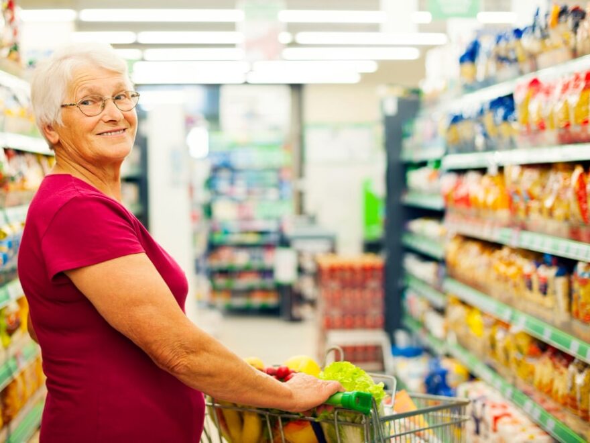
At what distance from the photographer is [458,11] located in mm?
6422

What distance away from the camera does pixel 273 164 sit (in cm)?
1010

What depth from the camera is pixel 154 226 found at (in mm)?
6820

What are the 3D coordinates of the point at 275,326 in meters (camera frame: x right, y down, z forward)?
(-0.27, 1.43, 9.16)

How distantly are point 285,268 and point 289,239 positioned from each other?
388 mm

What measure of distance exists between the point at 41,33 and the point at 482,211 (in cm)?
624

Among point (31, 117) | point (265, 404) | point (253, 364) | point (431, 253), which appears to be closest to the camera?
point (265, 404)

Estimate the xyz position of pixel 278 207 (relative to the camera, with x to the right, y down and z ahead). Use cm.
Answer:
(-25, -21, 1014)

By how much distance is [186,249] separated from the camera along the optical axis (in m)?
6.83

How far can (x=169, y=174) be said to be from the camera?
6852 mm

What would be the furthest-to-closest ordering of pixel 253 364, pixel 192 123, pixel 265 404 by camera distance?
1. pixel 192 123
2. pixel 253 364
3. pixel 265 404

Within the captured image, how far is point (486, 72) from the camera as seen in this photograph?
3.62 metres

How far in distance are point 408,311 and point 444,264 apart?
1.10m

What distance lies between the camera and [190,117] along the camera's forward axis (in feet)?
29.2

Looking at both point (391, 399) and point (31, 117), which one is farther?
point (31, 117)

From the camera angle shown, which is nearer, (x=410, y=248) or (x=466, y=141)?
(x=466, y=141)

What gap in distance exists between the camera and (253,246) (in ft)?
34.1

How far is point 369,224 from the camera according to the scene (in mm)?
13094

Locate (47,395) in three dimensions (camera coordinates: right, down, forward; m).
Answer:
(-0.63, 0.44, 1.71)

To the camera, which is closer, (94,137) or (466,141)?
(94,137)

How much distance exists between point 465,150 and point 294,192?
33.1 ft

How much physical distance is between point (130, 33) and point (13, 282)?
9299 millimetres

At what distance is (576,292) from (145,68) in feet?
40.5
